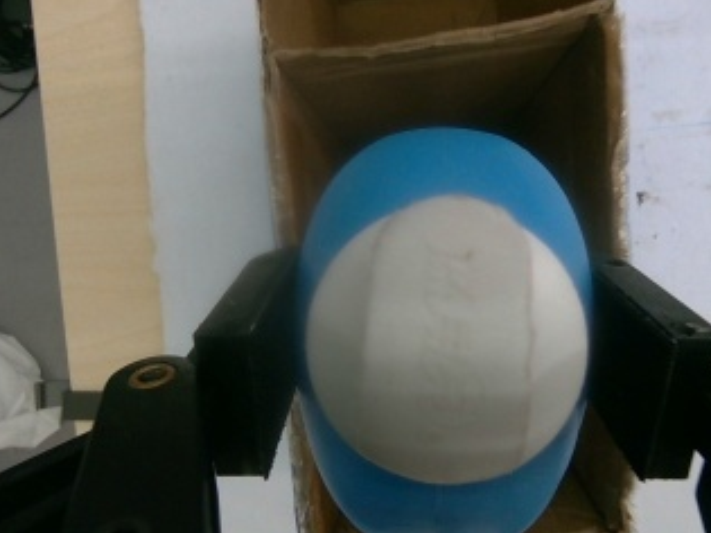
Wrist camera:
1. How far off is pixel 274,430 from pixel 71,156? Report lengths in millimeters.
339
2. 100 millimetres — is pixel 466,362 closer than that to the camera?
Yes.
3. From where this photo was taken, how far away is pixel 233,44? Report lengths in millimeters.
319
